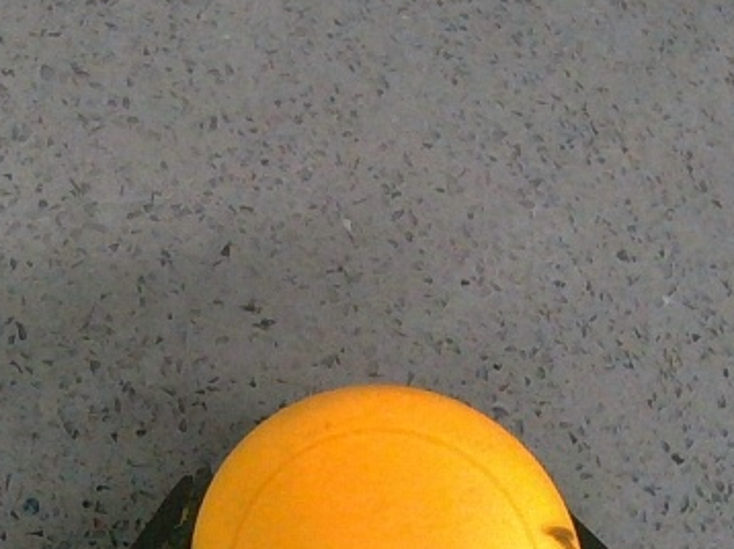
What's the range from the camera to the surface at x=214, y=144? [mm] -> 183
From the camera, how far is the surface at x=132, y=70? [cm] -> 18.5
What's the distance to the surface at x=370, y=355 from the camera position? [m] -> 0.173
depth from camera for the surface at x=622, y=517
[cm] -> 17.5
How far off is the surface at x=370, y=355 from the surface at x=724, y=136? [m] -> 0.129
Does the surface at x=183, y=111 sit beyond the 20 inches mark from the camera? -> No
